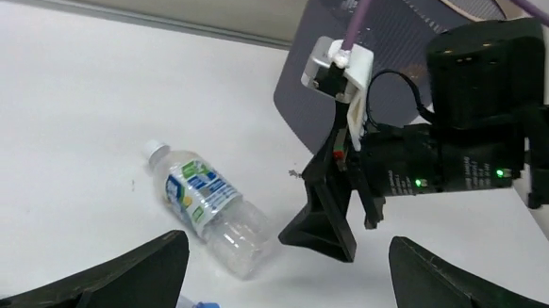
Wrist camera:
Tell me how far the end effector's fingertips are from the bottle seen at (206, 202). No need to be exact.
28 centimeters
